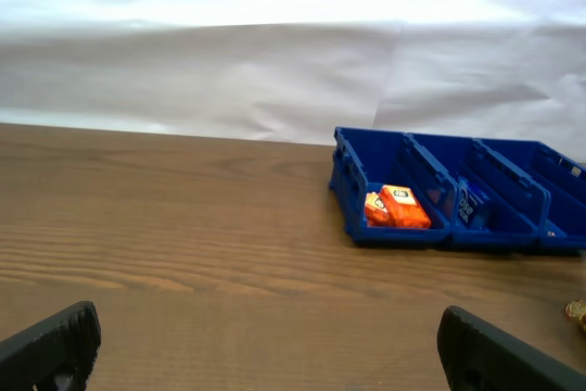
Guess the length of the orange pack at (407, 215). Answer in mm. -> 57 millimeters.
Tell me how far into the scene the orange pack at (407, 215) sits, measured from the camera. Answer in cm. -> 37.8 centimeters.
